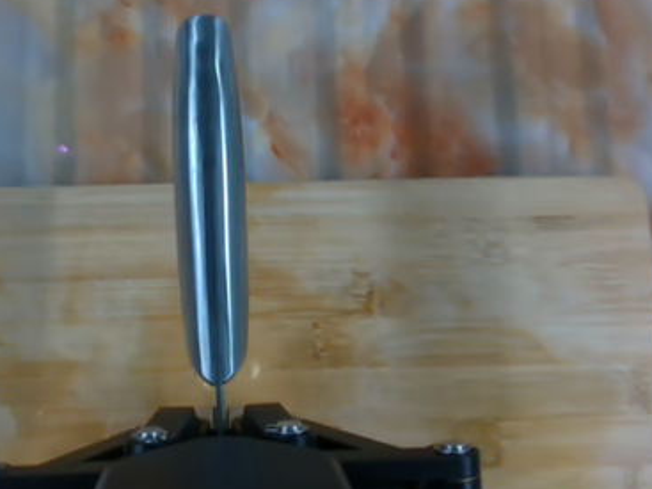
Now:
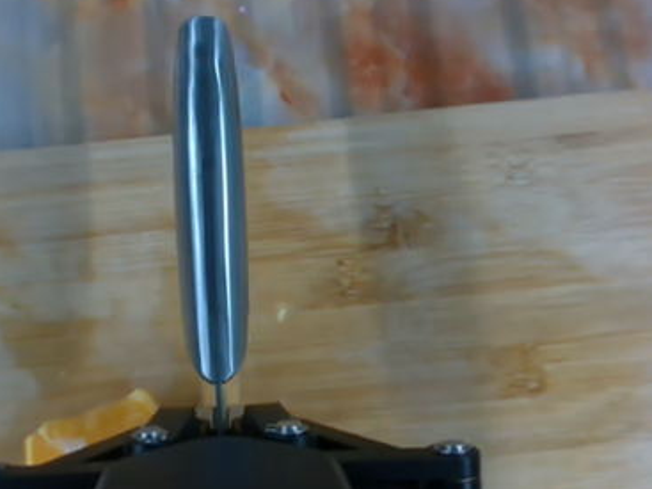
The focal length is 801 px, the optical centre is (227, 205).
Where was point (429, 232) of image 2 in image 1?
[403, 302]
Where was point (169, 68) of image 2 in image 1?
[164, 111]
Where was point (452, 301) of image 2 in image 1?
[418, 370]
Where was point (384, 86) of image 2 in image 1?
[373, 147]
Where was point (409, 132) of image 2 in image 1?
[393, 200]
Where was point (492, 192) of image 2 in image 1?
[467, 267]
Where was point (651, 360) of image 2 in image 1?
[600, 441]
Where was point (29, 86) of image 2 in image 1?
[24, 118]
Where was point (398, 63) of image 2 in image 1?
[389, 124]
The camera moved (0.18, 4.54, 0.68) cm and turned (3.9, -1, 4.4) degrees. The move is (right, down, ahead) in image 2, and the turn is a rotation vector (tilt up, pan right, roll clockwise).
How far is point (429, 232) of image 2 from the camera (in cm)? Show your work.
Same point in image 1: (403, 302)
Lens distortion: small
Without the rotation = (403, 302) rotated by (-3.9, 1, -4.4) degrees = (429, 344)
Parallax in y = 344 − 232 = 112 px
Pixels from centre = 344 − 205 = 139 px
Depth = (focal length × move down − pixels from centre × move ahead) / parallax = (801 × 4.54 − 139 × 0.68) / 112 = (3636.54 − 94.52) / 112 = 3542.02 / 112 = 31.6 cm
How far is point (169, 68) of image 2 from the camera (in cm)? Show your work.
Same point in image 1: (164, 111)
Lens distortion: small
Without the rotation = (164, 111) rotated by (-3.9, 1, -4.4) degrees = (173, 170)
Parallax in y = 170 − 68 = 102 px
Pixels from centre = 170 − 205 = -35 px
Depth = (focal length × move down − pixels from centre × move ahead) / parallax = (801 × 4.54 − (-35) × 0.68) / 102 = (3636.54 − (-23.8)) / 102 = 3660.34 / 102 = 35.9 cm
